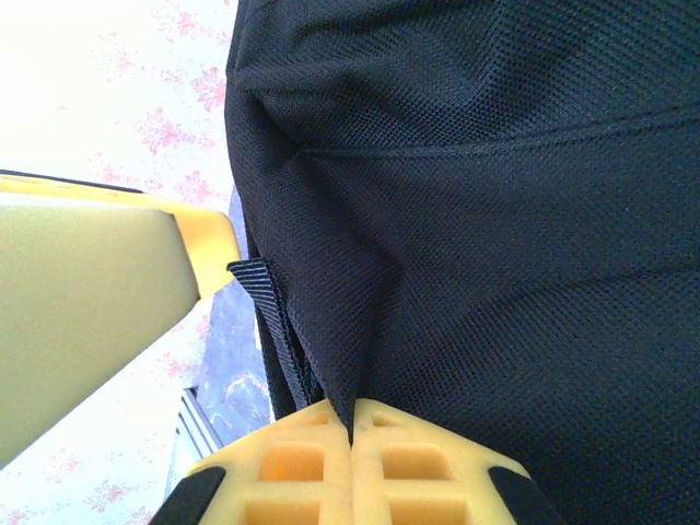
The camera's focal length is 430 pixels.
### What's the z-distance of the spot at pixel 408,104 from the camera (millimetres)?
106 millimetres

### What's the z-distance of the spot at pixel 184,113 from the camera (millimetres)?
574 millimetres

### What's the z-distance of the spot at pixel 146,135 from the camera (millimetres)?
554 millimetres

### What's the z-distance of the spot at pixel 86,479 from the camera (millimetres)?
641 millimetres

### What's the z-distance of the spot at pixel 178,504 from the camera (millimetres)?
55 millimetres

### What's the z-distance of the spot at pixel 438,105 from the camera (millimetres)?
102 millimetres

